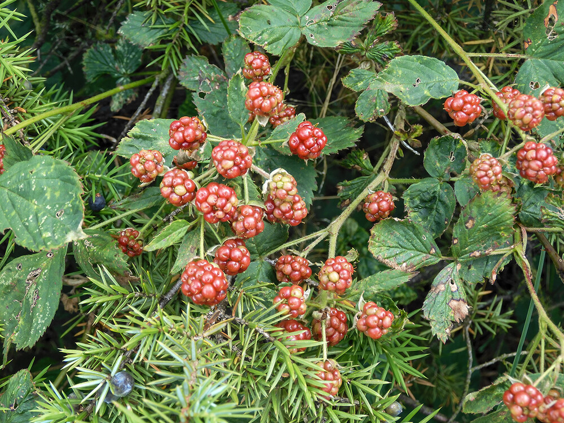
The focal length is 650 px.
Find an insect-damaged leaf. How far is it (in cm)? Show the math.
Location: (445, 302)
Opposite edges: (440, 339), (452, 263)
Size in the image = √((452 - 440)² + (339 - 263)²) = 77 px
Actual size ≈ 2.5 cm
Distance from the camera = focal length · actual size / size in the image = 650 · 2.5 / 77 = 21.1 cm
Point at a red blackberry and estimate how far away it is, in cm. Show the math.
Location: (204, 282)
Opposite edges: (185, 267), (223, 299)
Size in the image = √((223 - 185)² + (299 - 267)²) = 50 px
Actual size ≈ 1.3 cm
Distance from the camera = focal length · actual size / size in the image = 650 · 1.3 / 50 = 16.9 cm
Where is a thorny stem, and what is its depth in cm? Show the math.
Location: (77, 104)
Opposite edges: (4, 131), (154, 77)
Size in the image = √((154 - 4)² + (131 - 77)²) = 159 px
Actual size ≈ 5.9 cm
Distance from the camera = focal length · actual size / size in the image = 650 · 5.9 / 159 = 24.1 cm
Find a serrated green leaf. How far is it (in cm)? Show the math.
Location: (418, 79)
Opposite edges: (377, 77), (458, 81)
Size in the image = √((458 - 377)² + (81 - 77)²) = 81 px
Actual size ≈ 2.8 cm
Distance from the camera = focal length · actual size / size in the image = 650 · 2.8 / 81 = 22.5 cm
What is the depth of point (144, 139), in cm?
22.4
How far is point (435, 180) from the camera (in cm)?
22.5
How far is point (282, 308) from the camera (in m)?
0.186
